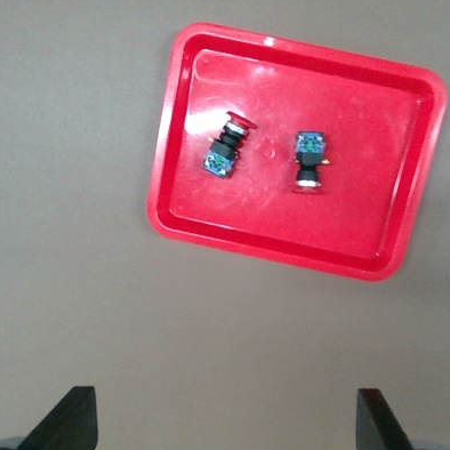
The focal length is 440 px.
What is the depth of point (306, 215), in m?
0.586
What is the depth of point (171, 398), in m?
0.651
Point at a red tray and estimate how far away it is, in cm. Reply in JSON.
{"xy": [377, 109], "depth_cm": 55.2}
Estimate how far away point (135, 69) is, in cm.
55.8
